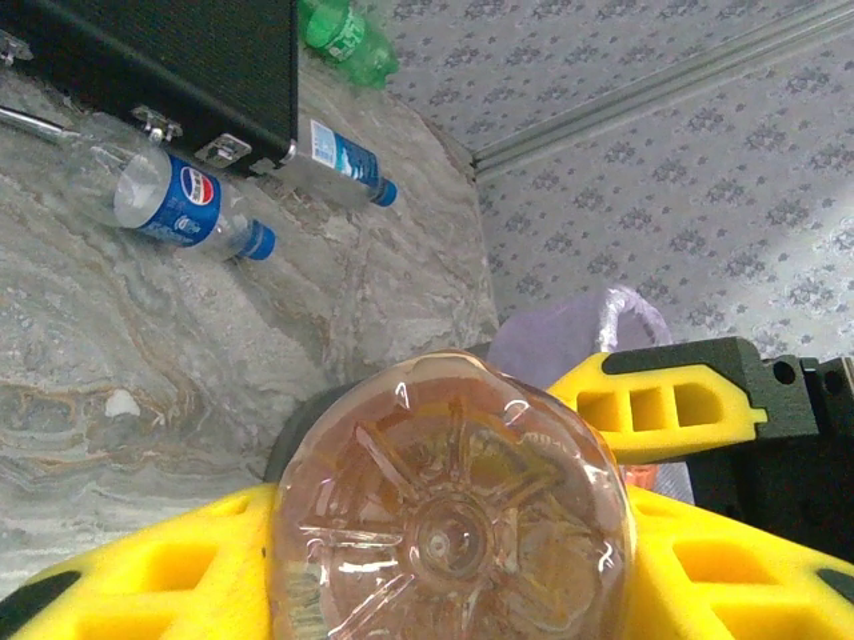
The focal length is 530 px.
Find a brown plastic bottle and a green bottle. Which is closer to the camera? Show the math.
Brown plastic bottle: at (451, 506), depth ≈ 7.2 cm
Green bottle: at (334, 27), depth ≈ 55.3 cm
Comparison: 7.2 < 55.3
Closer to the camera: brown plastic bottle
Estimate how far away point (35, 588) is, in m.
0.06
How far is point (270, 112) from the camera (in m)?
0.42
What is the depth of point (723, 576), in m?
0.07
